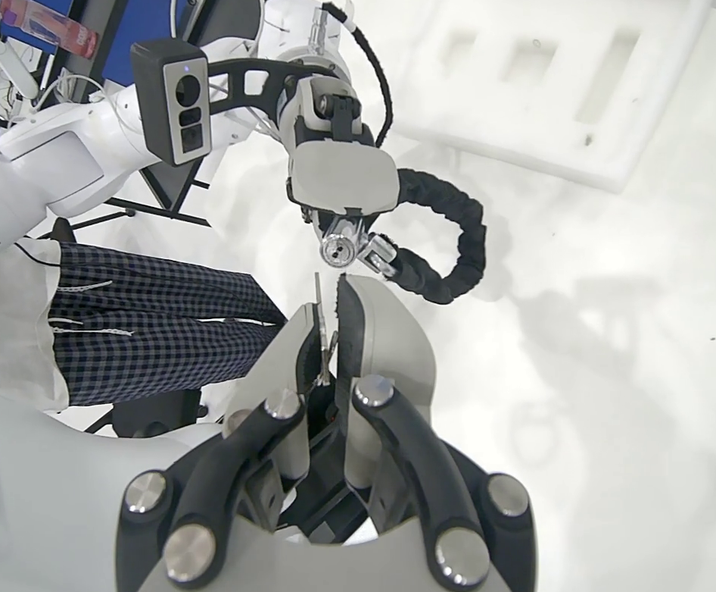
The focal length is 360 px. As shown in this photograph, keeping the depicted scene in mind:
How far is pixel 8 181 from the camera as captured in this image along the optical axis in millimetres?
344

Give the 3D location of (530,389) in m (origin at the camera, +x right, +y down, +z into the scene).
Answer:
(0.197, 0.107, 0.416)

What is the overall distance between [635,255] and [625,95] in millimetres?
158

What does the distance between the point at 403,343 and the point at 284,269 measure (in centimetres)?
54.9

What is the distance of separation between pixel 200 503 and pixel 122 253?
922 mm

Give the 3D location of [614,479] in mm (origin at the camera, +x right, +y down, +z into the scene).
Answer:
(267, 191, 365)

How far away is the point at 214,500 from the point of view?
63 mm

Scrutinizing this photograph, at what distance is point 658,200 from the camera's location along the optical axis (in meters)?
0.36

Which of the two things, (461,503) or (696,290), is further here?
(696,290)

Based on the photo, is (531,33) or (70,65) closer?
(531,33)

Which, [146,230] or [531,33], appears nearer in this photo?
[531,33]

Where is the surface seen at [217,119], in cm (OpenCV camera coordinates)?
(-13.6, -17.0, 33.6)

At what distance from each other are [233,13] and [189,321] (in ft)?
3.00

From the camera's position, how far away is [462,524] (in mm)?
60

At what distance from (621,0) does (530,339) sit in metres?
0.36

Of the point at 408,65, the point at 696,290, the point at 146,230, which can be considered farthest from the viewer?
the point at 146,230

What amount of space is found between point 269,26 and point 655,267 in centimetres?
43.1

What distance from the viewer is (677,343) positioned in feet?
1.13

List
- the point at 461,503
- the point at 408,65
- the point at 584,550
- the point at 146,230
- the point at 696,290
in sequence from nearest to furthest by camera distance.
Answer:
the point at 461,503
the point at 696,290
the point at 584,550
the point at 408,65
the point at 146,230

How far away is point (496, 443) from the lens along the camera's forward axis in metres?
0.43

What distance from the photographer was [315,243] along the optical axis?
0.59 metres

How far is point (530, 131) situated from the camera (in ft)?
1.29

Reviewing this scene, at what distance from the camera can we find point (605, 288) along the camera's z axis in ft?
1.25
